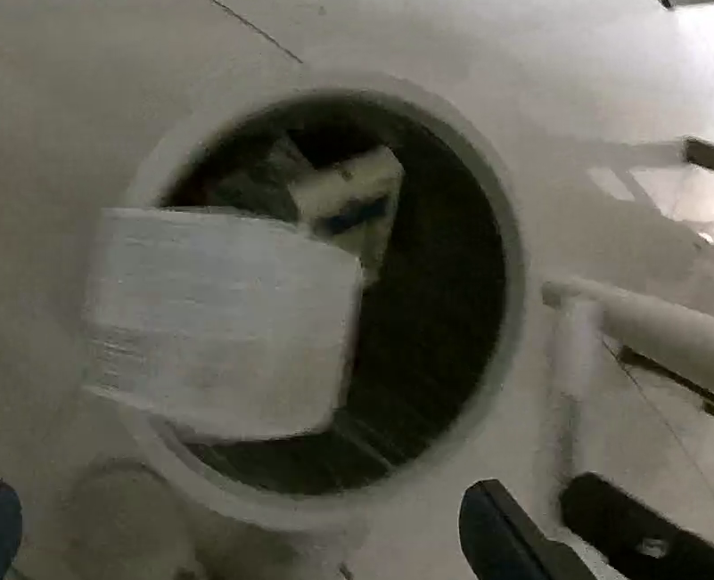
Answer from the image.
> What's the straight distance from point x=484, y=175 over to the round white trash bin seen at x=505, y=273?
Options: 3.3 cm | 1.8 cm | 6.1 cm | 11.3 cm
6.1 cm
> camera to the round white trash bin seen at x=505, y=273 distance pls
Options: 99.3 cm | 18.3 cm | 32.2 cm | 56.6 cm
32.2 cm
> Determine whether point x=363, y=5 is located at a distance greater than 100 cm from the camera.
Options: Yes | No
No
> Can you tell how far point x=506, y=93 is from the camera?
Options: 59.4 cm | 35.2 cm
59.4 cm
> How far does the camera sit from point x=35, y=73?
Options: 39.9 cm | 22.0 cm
39.9 cm
